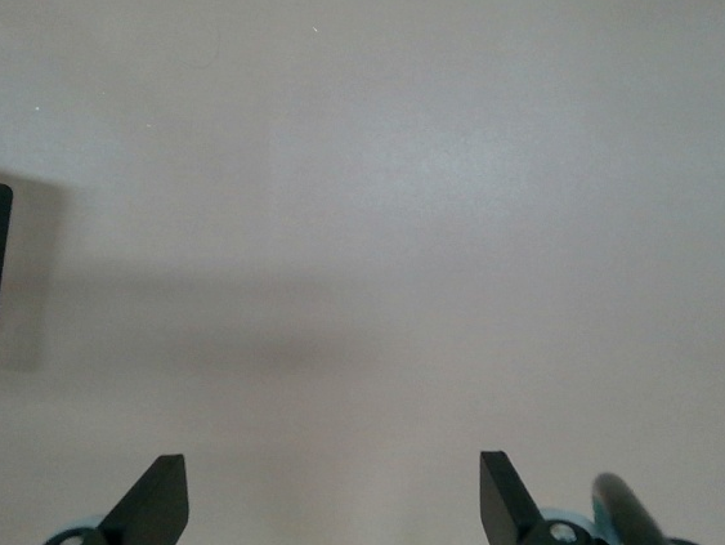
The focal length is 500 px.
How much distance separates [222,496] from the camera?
0.69 meters

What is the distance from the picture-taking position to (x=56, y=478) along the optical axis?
27.11 inches

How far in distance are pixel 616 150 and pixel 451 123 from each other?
0.21m

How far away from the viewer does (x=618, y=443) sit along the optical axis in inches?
26.65

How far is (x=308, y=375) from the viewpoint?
2.194 ft

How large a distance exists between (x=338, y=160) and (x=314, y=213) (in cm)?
7.3

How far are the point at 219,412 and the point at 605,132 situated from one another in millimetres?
627

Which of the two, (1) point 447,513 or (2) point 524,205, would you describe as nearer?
(2) point 524,205

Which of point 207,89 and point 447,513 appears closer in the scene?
point 207,89

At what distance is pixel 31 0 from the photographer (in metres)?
0.62

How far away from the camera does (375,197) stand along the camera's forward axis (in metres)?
0.64

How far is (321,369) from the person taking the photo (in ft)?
2.19

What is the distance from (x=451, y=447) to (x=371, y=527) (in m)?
0.16

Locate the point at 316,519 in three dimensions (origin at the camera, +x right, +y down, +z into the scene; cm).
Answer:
(-6.5, 34.8, 69.3)

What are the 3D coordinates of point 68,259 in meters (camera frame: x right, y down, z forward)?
(-0.386, -0.017, 0.653)

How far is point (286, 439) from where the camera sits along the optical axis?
679 millimetres

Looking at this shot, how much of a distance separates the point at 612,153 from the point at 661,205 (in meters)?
0.09

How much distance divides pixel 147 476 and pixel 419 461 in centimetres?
59.1

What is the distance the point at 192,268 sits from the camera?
0.65m

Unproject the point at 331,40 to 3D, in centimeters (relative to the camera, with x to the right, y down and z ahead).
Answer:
(-3.8, -28.7, 61.9)
